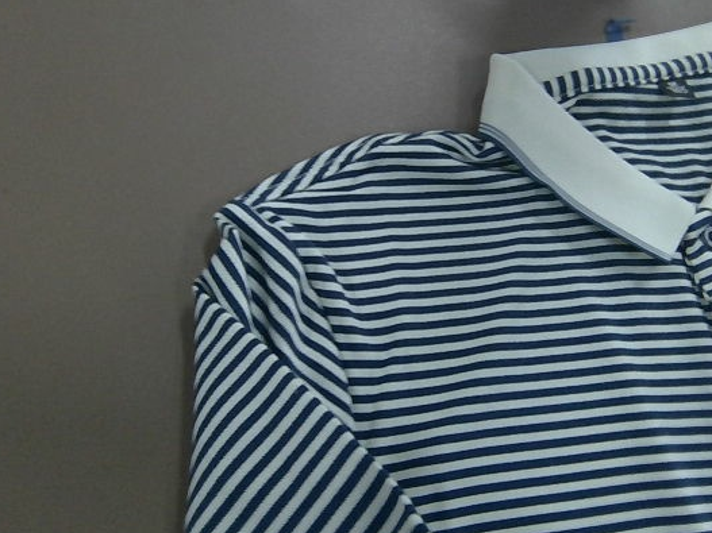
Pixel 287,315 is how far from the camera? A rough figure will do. About 0.22 meters
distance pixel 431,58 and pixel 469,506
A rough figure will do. About 0.19 meters
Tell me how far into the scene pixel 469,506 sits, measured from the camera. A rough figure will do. About 0.22 meters
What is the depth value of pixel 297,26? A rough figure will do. About 0.28 meters
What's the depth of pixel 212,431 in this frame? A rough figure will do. About 0.21 meters
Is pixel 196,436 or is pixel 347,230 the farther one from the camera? Pixel 347,230
